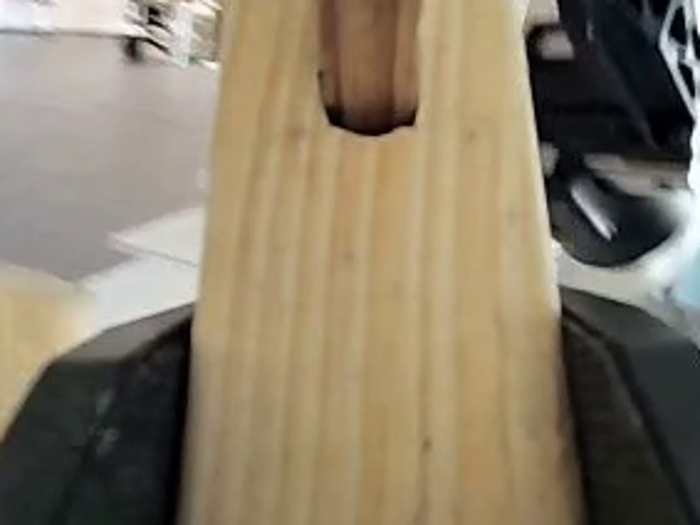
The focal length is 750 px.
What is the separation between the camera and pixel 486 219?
0.084 m

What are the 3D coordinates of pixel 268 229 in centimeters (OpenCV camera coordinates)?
(-0.9, -0.4, 8.4)

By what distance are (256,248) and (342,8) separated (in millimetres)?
27

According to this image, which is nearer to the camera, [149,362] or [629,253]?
[149,362]

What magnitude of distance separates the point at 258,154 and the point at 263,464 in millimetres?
36

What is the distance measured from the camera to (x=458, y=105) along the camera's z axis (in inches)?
3.53

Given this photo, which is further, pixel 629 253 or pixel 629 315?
pixel 629 253

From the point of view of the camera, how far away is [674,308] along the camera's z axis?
262mm

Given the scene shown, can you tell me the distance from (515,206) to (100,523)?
0.054 meters

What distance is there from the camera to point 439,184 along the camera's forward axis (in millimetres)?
85

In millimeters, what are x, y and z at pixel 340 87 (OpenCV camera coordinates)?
(-1, -19, 84)

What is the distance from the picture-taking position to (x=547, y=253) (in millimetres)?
83

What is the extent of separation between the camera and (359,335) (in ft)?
0.261

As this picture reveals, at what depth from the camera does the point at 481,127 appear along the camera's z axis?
8.8cm

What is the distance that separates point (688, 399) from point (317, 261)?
39mm

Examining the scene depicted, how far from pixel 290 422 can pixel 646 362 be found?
0.112 feet

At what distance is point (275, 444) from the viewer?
7.4cm

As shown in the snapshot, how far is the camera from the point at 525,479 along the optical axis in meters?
0.073

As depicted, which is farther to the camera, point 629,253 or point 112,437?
point 629,253

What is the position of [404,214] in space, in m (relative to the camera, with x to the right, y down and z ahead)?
(0.006, -0.005, 0.084)
